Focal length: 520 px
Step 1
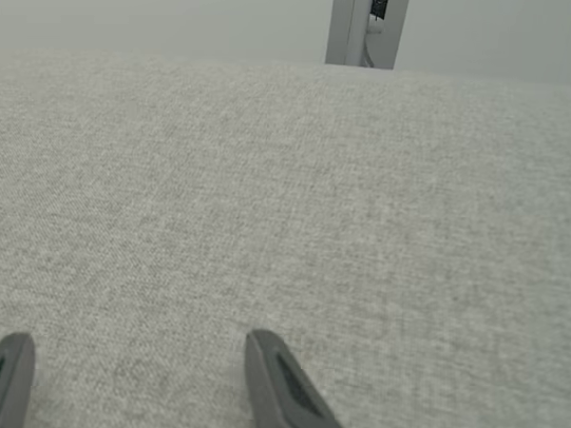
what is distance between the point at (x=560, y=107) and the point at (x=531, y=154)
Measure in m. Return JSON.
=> {"value_m": 0.050}
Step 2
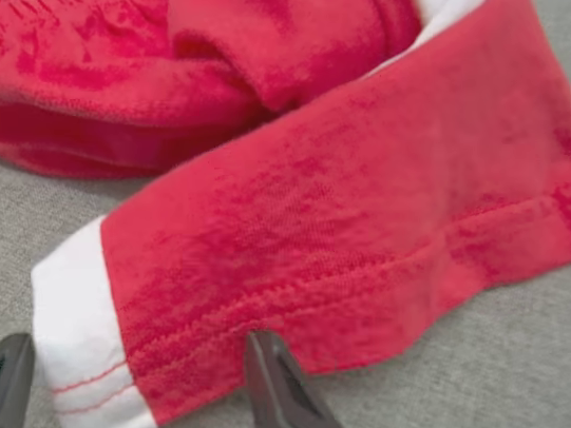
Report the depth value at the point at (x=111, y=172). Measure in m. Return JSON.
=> {"value_m": 0.158}
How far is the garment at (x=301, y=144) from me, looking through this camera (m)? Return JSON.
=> {"value_m": 0.100}
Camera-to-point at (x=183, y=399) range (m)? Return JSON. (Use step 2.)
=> {"value_m": 0.092}
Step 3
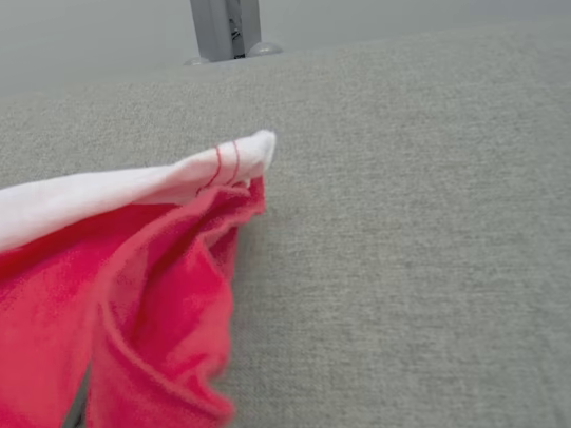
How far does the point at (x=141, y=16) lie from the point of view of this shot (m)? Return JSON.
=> {"value_m": 0.548}
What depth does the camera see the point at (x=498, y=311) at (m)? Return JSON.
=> {"value_m": 0.150}
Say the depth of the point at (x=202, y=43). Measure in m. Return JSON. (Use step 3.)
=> {"value_m": 0.576}
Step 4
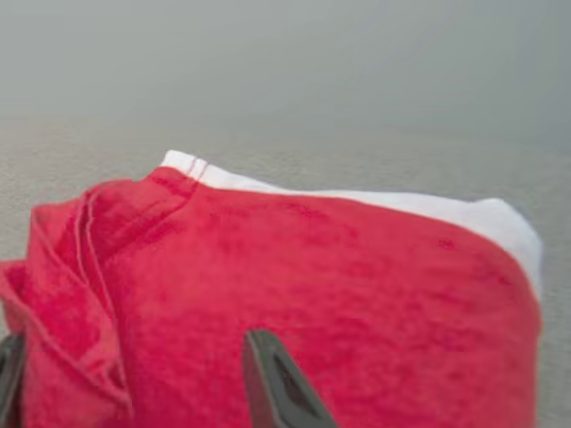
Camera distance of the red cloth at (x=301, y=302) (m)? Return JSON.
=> {"value_m": 0.142}
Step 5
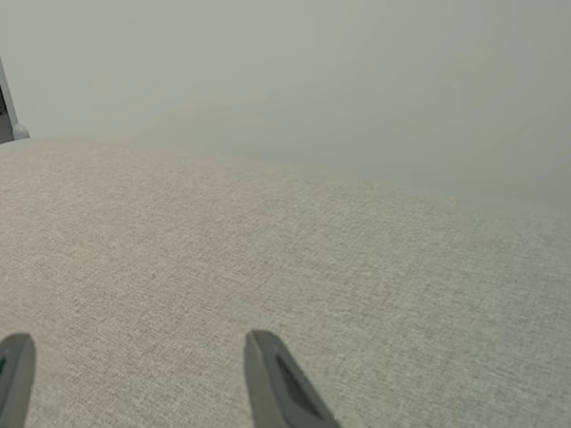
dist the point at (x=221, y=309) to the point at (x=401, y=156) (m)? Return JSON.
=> {"value_m": 0.479}
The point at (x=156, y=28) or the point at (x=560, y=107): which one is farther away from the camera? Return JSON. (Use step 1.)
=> {"value": "point at (x=156, y=28)"}
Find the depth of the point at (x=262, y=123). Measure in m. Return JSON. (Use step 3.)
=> {"value_m": 0.233}
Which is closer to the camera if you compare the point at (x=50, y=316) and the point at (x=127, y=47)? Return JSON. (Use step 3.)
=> {"value": "point at (x=50, y=316)"}
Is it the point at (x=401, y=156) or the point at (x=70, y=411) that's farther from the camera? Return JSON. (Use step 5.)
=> {"value": "point at (x=401, y=156)"}
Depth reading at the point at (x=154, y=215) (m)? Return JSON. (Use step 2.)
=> {"value_m": 0.094}
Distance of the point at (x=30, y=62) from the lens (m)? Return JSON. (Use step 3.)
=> {"value_m": 0.563}
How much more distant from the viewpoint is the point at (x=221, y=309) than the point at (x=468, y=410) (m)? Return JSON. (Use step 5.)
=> {"value_m": 0.047}
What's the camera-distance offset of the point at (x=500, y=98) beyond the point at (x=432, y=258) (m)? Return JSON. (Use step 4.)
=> {"value_m": 0.456}
